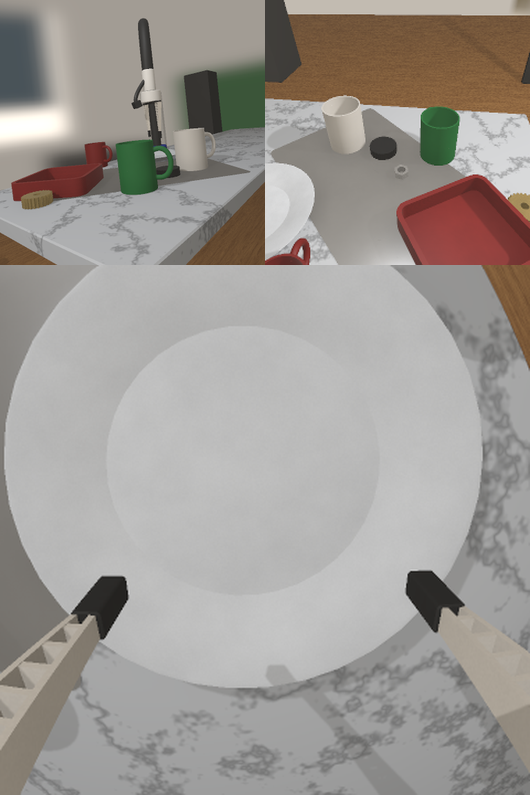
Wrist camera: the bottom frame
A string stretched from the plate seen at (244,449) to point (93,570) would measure 9.2 centimetres.
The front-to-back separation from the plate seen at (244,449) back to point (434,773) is 8.5 centimetres.
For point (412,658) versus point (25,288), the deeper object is point (412,658).
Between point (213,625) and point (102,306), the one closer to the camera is point (102,306).
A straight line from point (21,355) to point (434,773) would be 39.0 centimetres long.
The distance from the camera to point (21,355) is 16.1 centimetres.
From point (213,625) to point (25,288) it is 19.6 centimetres.
